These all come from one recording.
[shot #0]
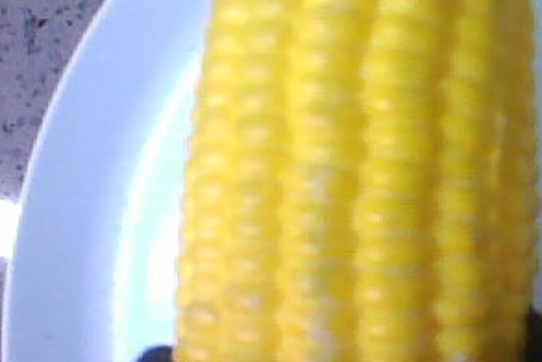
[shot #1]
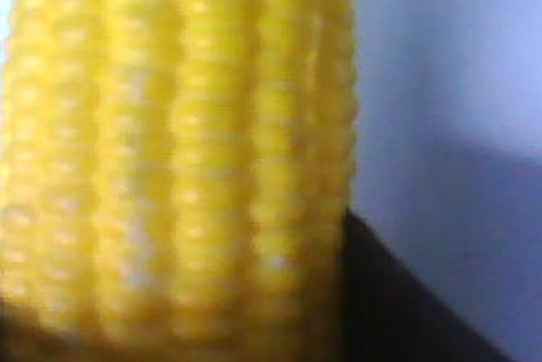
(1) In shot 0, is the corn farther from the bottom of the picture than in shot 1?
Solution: no
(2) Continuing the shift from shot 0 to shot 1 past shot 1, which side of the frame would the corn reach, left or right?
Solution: left
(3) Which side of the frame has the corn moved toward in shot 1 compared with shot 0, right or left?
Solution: left
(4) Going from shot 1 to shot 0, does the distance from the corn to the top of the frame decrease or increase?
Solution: increase
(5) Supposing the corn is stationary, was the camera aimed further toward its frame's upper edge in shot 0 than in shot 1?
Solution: yes
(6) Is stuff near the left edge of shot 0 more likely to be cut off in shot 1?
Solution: yes
